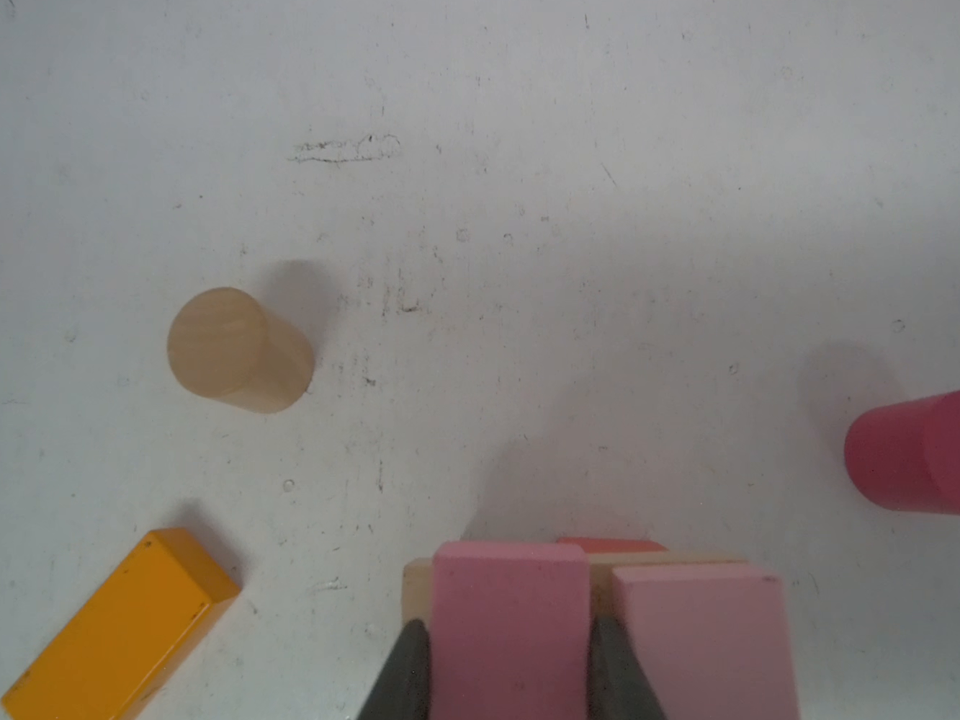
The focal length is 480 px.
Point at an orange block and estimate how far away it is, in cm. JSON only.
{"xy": [117, 649], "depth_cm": 13.1}
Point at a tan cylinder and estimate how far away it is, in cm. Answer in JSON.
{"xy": [240, 350], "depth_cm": 13.0}
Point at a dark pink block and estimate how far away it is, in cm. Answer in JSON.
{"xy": [506, 660], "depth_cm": 7.9}
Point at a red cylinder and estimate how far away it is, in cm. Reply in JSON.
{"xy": [949, 455], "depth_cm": 11.7}
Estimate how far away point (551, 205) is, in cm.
16.6
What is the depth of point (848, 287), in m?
0.16
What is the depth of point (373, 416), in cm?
15.5
